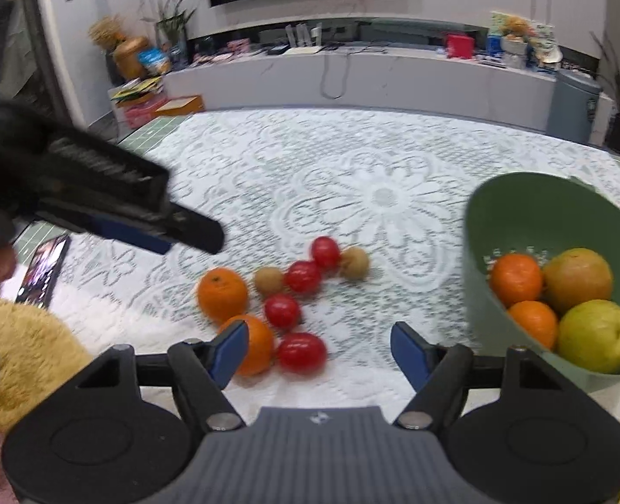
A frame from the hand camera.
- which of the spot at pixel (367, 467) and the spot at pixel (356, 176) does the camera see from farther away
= spot at pixel (356, 176)
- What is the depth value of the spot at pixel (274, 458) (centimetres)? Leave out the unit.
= 4.3
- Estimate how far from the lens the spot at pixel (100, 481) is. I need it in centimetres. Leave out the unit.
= 3.3
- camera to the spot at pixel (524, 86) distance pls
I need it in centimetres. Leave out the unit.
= 124.1
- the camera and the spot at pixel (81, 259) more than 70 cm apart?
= No
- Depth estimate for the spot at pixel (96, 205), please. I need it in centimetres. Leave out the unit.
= 10.0
